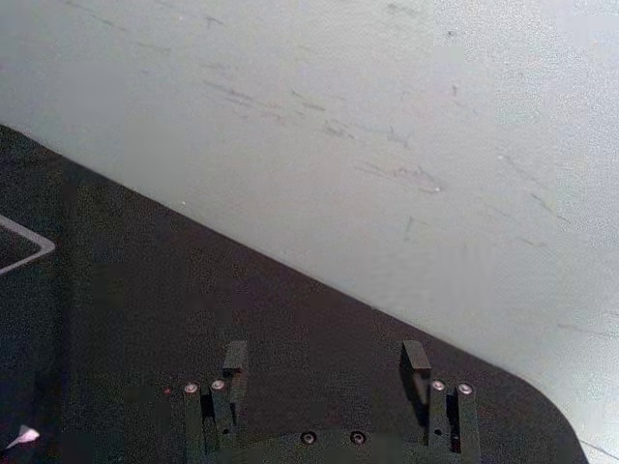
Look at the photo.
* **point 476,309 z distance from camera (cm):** 42.2
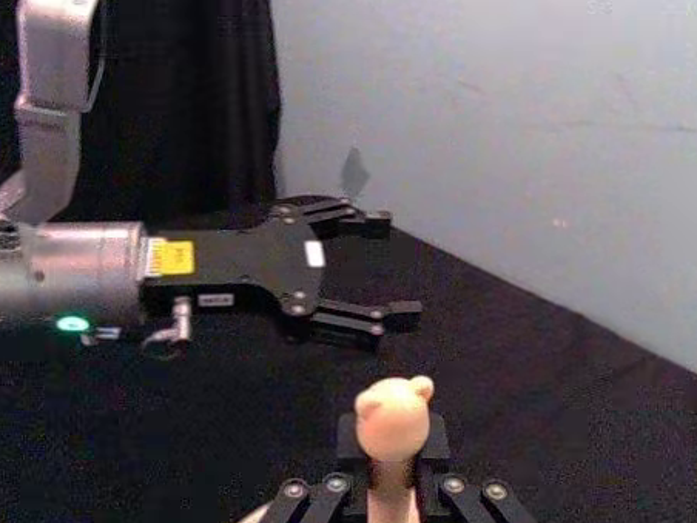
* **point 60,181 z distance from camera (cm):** 27.3
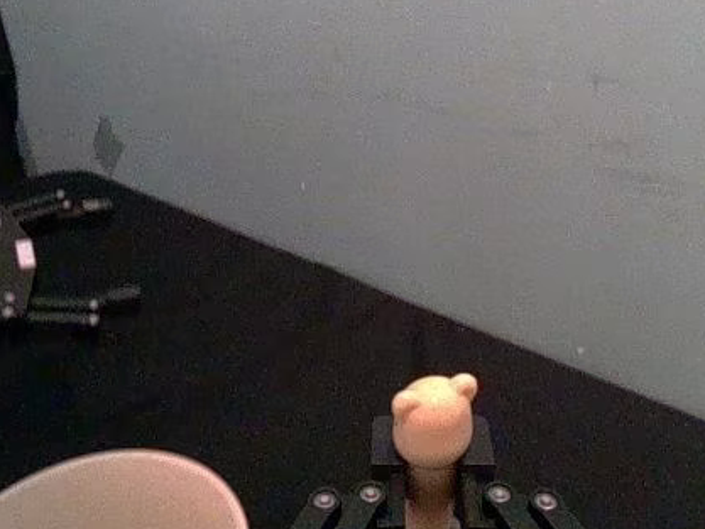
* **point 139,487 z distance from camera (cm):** 33.6
